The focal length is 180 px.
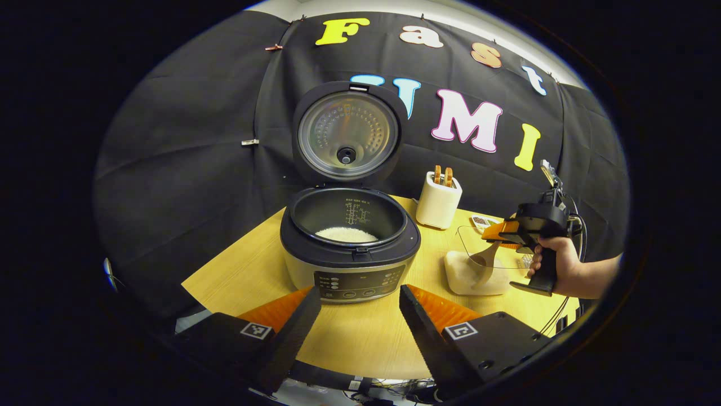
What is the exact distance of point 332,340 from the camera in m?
0.202

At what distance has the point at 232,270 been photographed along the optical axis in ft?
0.972

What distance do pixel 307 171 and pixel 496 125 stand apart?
0.868m

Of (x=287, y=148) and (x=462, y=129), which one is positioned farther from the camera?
(x=287, y=148)

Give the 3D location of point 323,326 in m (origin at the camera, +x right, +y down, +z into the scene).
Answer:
(-0.060, 0.221, 0.228)

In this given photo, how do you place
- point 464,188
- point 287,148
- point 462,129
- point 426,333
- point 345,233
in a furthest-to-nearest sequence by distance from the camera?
point 287,148
point 464,188
point 462,129
point 345,233
point 426,333

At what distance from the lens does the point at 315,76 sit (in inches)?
25.87

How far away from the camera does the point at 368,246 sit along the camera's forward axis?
231 mm

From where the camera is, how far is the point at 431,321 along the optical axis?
80mm

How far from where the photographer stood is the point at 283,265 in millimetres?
351

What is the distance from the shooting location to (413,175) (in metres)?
0.790

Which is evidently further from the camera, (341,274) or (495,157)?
(495,157)

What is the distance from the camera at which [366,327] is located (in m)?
0.236

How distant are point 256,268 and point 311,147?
317 millimetres

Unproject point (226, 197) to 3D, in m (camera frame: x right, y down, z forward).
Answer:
(-0.635, -0.051, 0.685)

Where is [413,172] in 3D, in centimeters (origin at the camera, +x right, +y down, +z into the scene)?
(24.1, -17.7, 78.3)

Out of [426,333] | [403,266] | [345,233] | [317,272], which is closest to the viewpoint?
[426,333]

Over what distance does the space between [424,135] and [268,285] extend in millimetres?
821

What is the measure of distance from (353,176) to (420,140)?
0.502 metres

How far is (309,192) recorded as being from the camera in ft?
1.167

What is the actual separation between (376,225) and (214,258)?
1.337 feet

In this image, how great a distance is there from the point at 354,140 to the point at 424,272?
369mm

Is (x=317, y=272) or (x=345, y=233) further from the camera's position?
(x=345, y=233)
